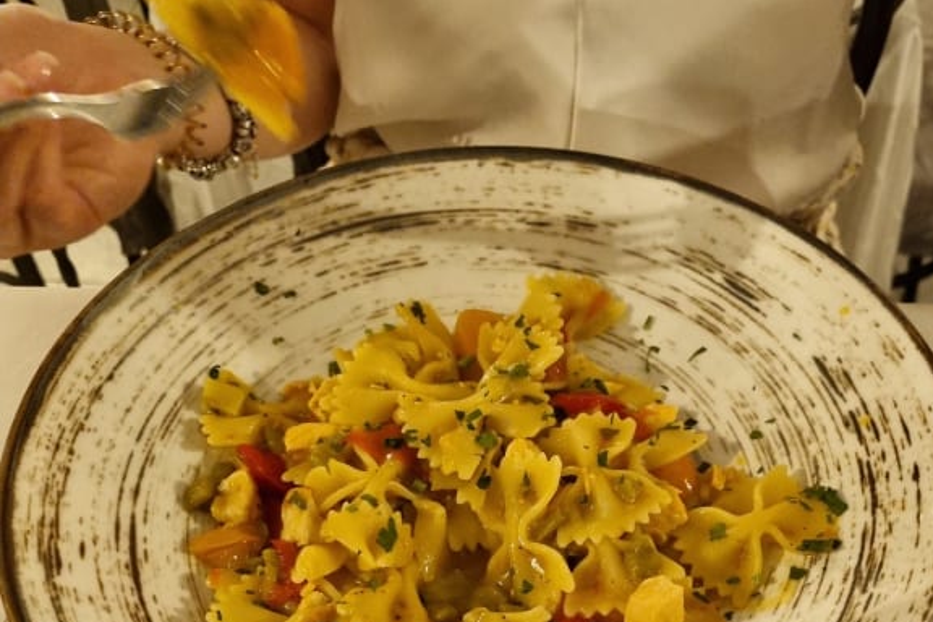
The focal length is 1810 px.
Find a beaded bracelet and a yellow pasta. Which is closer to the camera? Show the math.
Beaded bracelet: at (193, 114), depth ~ 53.8 cm
Yellow pasta: at (485, 520), depth ~ 47.2 cm
Depths: 47.2 < 53.8
Answer: yellow pasta
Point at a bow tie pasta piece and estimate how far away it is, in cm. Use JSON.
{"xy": [230, 36], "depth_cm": 48.1}
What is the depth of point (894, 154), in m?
0.671
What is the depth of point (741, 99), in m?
0.568
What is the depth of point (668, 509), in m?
0.466
